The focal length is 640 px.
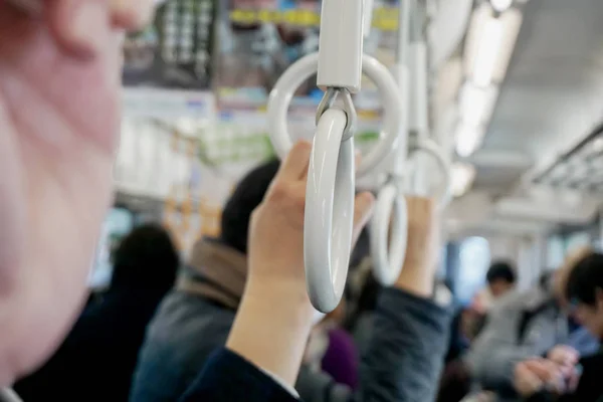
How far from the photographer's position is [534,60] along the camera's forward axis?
15.6 ft

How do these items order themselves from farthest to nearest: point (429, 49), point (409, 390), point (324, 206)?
point (429, 49), point (409, 390), point (324, 206)

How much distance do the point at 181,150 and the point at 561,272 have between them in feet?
10.2

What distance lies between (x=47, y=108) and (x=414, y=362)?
2.27 ft

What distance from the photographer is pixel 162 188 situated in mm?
4535

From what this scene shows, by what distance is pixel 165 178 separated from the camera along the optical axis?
15.2ft

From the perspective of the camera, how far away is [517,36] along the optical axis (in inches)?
148

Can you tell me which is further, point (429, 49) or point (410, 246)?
point (429, 49)

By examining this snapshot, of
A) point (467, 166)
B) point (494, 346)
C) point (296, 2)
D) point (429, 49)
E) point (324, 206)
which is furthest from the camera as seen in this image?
point (467, 166)

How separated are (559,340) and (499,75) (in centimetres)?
185

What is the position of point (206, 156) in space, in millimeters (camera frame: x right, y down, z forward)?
(-623, -293, 4223)

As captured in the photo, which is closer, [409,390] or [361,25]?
[361,25]

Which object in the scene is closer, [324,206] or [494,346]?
[324,206]

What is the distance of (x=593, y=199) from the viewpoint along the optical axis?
25.6 feet

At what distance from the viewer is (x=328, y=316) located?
1.85m

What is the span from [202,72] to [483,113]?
10.00 feet

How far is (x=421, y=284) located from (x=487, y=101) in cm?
387

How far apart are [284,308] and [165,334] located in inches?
16.5

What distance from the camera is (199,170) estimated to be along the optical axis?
4.61 meters

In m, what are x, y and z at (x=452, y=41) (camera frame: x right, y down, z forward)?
(0.32, -0.34, 1.38)

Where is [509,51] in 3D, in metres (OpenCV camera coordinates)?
(1.18, -0.85, 3.66)

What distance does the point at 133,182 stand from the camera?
4.06 meters

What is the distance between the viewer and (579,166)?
6145mm
